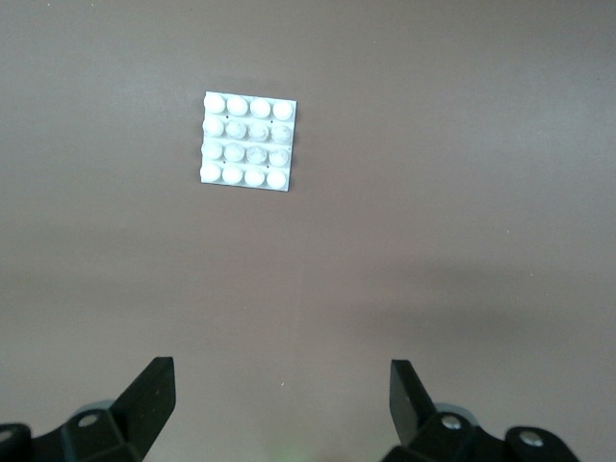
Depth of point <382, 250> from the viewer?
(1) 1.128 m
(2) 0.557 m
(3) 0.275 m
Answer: (2) 0.557 m
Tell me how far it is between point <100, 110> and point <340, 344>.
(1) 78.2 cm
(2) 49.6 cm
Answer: (2) 49.6 cm
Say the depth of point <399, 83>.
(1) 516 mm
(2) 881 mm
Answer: (1) 516 mm
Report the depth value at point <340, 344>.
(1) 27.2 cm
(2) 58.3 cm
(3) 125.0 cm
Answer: (2) 58.3 cm
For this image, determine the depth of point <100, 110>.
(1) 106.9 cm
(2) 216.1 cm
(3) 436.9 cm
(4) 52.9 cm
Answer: (4) 52.9 cm
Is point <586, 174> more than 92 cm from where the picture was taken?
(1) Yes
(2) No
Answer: (2) No
